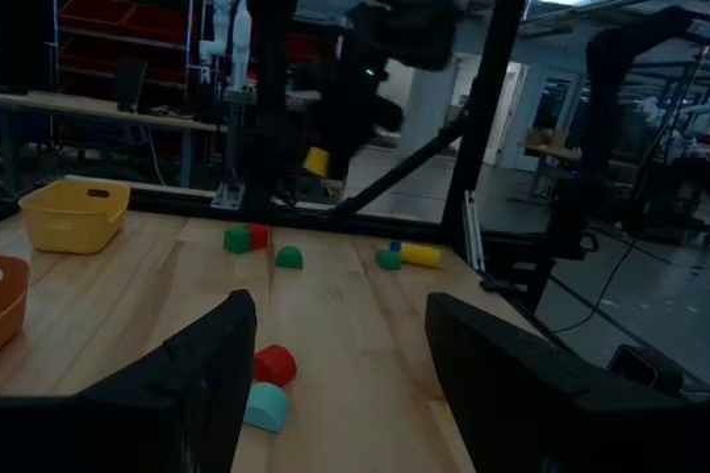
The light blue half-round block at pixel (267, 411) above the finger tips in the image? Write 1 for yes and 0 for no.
0
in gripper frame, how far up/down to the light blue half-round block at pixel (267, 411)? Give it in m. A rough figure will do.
down by 0.17 m
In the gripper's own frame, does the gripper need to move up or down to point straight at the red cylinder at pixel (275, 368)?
down
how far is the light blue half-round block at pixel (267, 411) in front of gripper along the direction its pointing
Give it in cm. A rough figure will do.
~15 cm
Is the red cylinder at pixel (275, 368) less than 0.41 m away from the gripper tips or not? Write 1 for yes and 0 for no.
1
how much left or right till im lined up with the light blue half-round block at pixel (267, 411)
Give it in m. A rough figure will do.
left by 0.04 m
